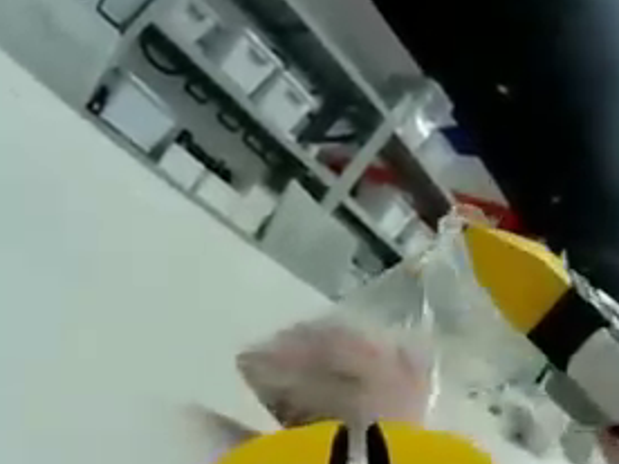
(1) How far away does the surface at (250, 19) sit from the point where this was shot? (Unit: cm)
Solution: roughly 257 cm
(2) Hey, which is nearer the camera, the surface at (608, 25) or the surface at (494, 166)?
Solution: the surface at (608, 25)
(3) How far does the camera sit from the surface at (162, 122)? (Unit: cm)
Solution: roughly 237 cm
